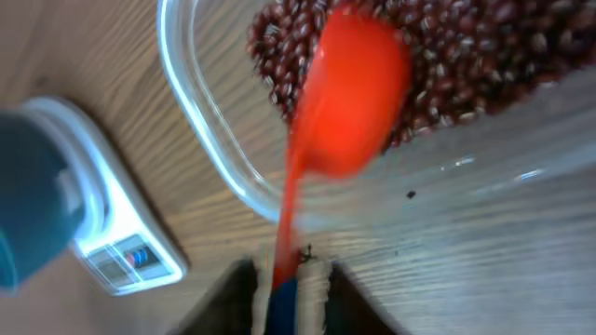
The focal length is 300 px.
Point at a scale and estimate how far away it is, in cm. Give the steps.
Position in the image: (128, 255)
Endpoints: (29, 101), (150, 288)
Apparent span = sqrt((150 - 29)^2 + (288 - 101)^2) = 223 px
Actual span ≈ 21.7 cm
Distance from the camera = focal length * actual span / apparent span = 300 * 21.7 / 223 = 29.2 cm
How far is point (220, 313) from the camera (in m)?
0.062
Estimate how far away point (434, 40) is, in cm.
11.8
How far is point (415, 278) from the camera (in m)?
0.191
